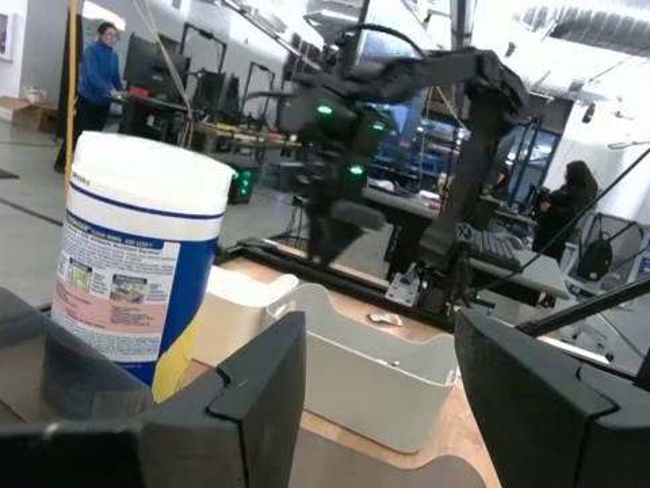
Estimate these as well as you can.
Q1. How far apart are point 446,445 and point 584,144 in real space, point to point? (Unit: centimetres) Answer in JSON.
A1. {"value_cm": 534.0}

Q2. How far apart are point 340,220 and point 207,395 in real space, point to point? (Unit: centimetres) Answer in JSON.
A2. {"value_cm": 47.1}

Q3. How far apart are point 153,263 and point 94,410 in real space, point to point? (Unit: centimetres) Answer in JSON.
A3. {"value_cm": 10.7}

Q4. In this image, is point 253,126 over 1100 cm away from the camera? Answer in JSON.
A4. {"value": false}

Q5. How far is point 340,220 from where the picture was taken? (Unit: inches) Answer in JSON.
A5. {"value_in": 20.9}

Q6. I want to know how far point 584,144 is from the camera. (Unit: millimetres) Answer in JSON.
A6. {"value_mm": 4804}

